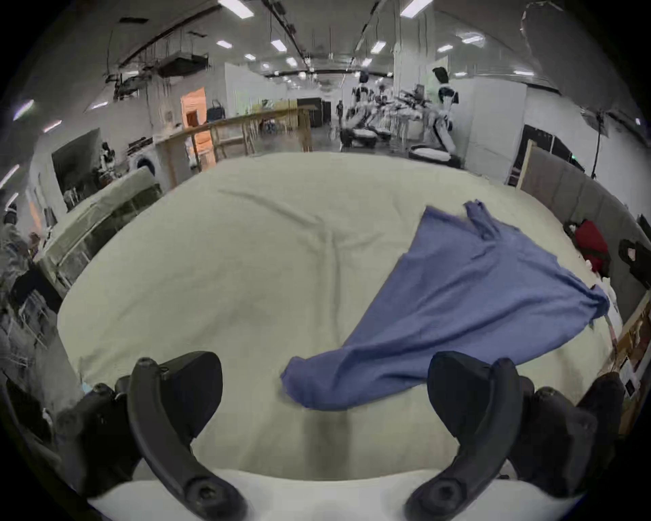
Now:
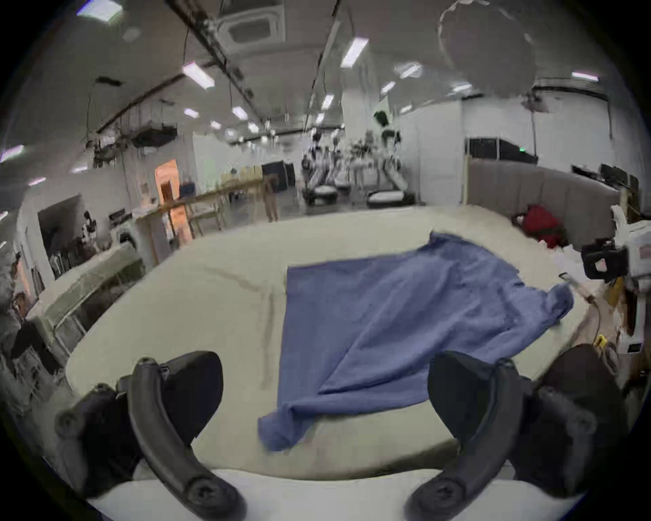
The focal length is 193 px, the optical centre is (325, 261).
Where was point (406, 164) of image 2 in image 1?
[457, 127]
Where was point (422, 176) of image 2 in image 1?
[470, 144]
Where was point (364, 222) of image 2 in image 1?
[423, 173]
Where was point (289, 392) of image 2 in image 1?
[374, 398]
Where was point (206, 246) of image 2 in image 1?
[230, 171]
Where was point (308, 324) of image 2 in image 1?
[393, 289]
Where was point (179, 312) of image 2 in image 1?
[194, 246]
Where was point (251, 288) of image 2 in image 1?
[298, 222]
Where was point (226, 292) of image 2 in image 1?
[262, 224]
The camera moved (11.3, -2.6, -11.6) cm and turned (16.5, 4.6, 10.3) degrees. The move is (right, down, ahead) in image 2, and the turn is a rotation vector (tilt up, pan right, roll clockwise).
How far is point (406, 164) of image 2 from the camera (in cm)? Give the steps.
In image 1: (457, 127)
Lens distortion: too large to triangulate
Estimated depth: about 332.0 cm
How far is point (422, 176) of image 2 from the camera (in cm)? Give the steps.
In image 1: (470, 144)
Lens distortion: too large to triangulate
Estimated depth: about 300.0 cm
